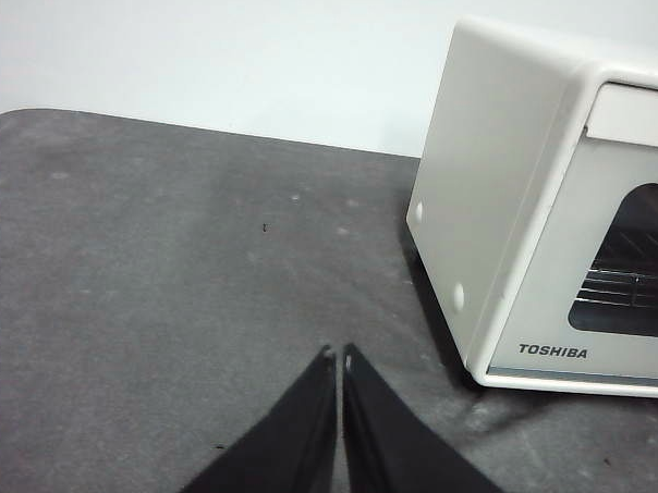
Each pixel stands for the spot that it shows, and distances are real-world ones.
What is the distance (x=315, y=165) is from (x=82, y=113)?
1.039 feet

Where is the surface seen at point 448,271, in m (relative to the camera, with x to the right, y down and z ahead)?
(0.082, 0.017, 0.337)

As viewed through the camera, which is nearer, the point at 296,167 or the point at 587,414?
the point at 587,414

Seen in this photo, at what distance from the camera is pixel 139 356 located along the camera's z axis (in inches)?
11.76

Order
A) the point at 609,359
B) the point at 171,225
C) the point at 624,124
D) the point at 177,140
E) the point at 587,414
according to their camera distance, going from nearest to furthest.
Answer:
1. the point at 624,124
2. the point at 609,359
3. the point at 587,414
4. the point at 171,225
5. the point at 177,140

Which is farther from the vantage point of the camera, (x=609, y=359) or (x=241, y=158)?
(x=241, y=158)

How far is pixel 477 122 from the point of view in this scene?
30.9cm

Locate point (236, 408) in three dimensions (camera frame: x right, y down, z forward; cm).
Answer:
(-5.1, 9.0, 27.6)

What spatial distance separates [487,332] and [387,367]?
0.075 metres

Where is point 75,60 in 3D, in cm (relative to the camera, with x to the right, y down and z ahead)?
(-31.4, -23.1, 62.2)

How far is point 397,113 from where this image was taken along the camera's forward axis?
2.195 ft

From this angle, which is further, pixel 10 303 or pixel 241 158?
pixel 241 158

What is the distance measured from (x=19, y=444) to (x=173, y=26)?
1.697 ft

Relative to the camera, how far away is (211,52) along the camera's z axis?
622mm

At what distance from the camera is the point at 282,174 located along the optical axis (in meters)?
0.581

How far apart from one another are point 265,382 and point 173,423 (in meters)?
0.056

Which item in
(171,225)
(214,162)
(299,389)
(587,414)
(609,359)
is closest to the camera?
(299,389)

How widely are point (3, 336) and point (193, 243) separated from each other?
0.155 meters

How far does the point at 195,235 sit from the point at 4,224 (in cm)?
14.5

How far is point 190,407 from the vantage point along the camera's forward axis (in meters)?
0.272

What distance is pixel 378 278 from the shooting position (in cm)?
41.4

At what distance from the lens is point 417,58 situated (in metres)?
0.633

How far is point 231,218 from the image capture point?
468mm
